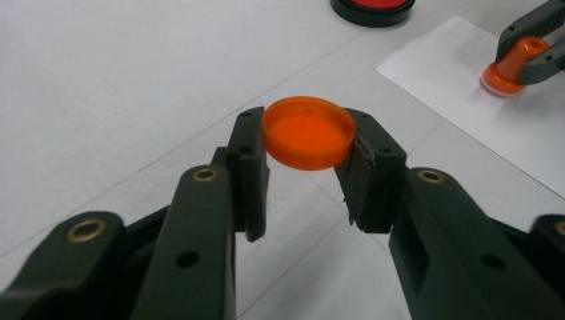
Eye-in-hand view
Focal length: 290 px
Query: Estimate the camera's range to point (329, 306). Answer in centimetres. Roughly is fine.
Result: 13 centimetres
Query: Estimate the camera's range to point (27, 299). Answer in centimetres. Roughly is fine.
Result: 5 centimetres
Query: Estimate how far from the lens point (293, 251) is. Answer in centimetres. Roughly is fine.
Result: 14 centimetres
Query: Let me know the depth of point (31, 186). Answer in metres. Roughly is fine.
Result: 0.15 metres
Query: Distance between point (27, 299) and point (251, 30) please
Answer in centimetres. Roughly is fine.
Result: 22 centimetres
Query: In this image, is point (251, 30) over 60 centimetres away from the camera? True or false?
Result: false
